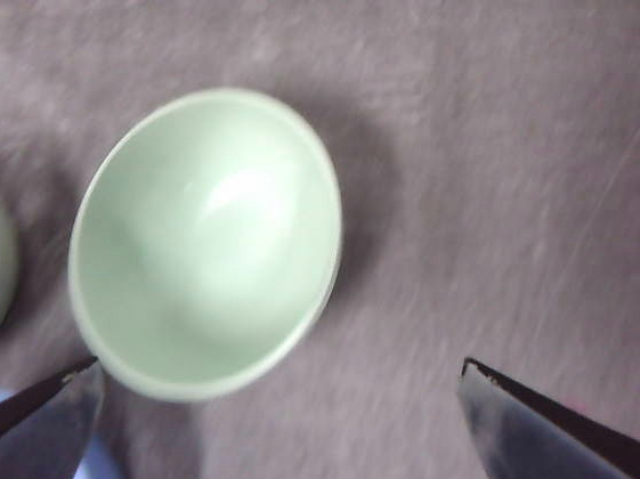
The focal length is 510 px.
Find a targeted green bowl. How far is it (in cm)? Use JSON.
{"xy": [208, 244], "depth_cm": 28.6}
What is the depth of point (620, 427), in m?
0.207
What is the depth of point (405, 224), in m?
0.253
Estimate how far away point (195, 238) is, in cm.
28.9
